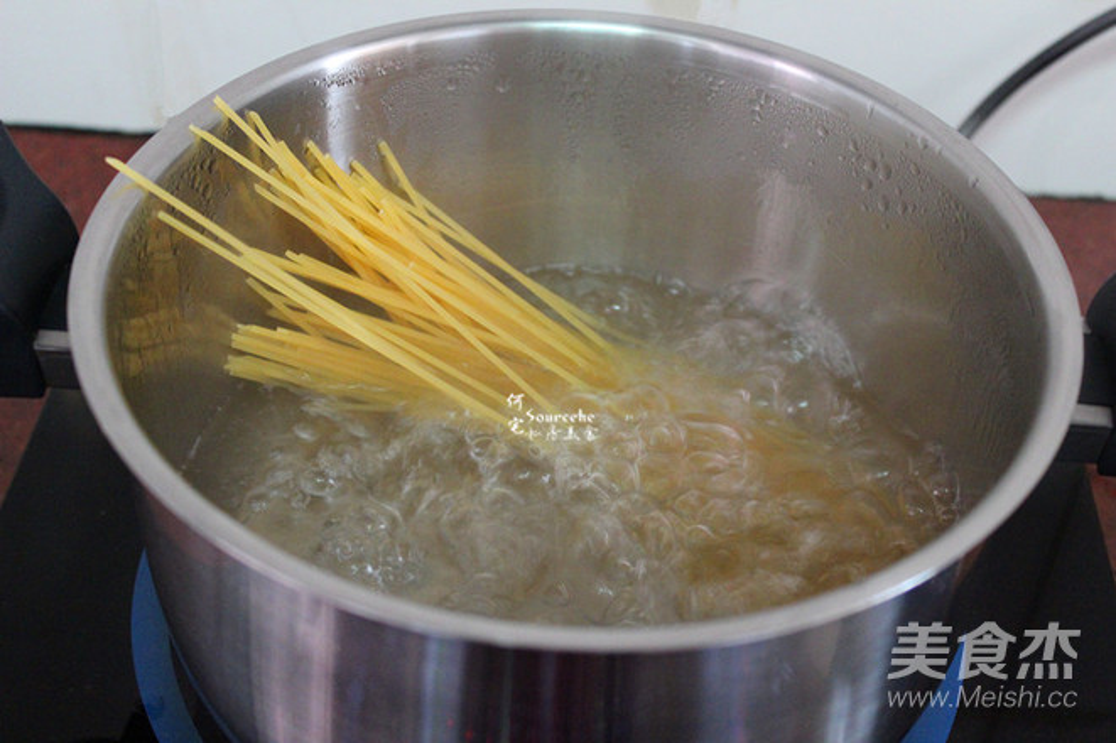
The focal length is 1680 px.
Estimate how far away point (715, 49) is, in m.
0.431
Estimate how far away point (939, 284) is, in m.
0.421
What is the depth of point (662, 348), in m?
0.461
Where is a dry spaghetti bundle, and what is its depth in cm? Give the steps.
Pixel: (407, 291)
Endpoints: (113, 159), (610, 382)
Apparent size = √((610 - 113)² + (382 - 159)²) = 545 px
Real size ≈ 13.8 cm
Depth = focal length · real size / apparent size = 1680 · 13.8 / 545 = 42.5 cm
